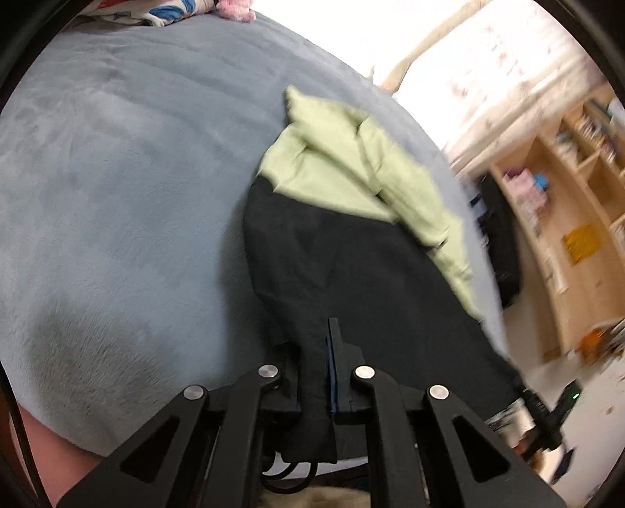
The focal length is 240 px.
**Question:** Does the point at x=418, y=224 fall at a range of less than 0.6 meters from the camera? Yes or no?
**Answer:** yes

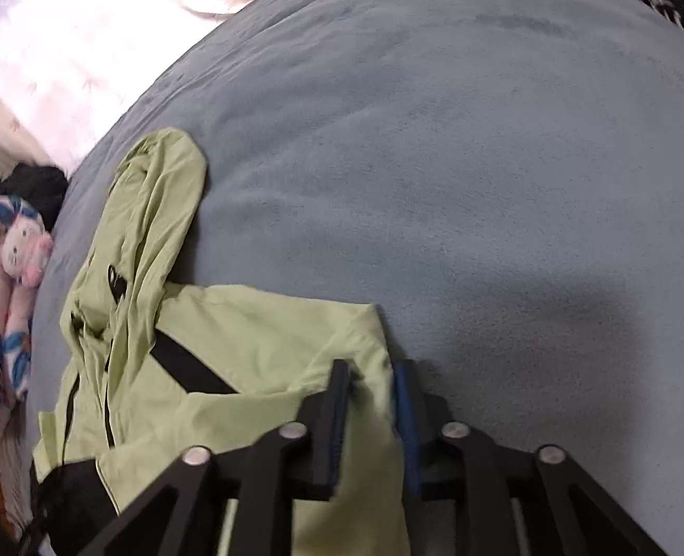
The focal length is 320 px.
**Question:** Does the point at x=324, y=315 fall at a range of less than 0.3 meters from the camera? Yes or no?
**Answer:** yes

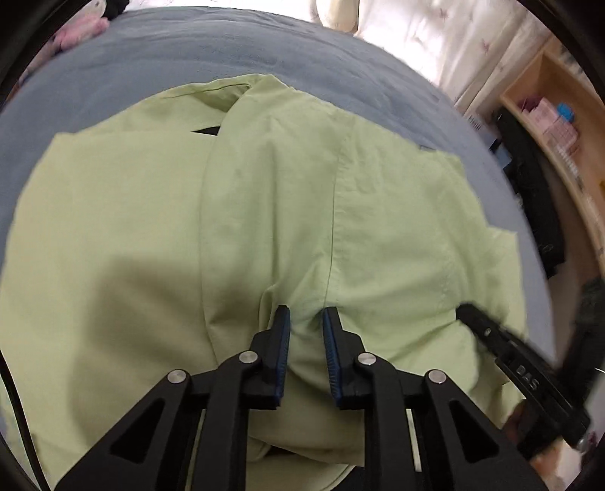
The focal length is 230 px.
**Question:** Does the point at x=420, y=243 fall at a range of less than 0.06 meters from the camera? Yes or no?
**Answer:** no

